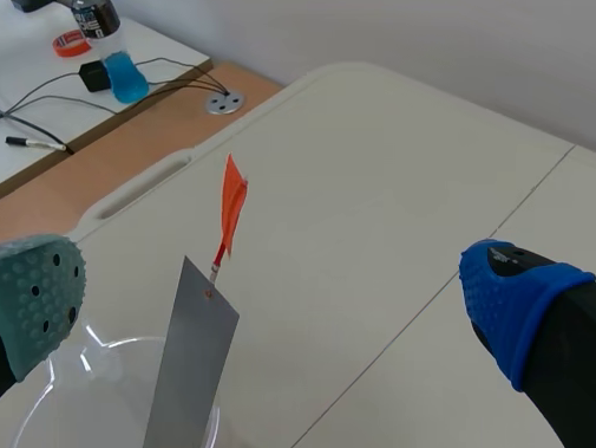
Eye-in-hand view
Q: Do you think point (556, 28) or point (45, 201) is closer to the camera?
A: Point (556, 28).
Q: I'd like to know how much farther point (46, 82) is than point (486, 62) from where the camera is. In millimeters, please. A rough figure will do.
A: About 480 mm.
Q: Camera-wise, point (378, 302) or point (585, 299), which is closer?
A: Point (585, 299).
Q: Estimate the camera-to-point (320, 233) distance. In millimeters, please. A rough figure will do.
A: About 368 mm.
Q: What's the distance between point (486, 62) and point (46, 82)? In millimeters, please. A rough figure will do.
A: About 925 mm.
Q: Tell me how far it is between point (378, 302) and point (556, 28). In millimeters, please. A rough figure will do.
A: About 369 mm.
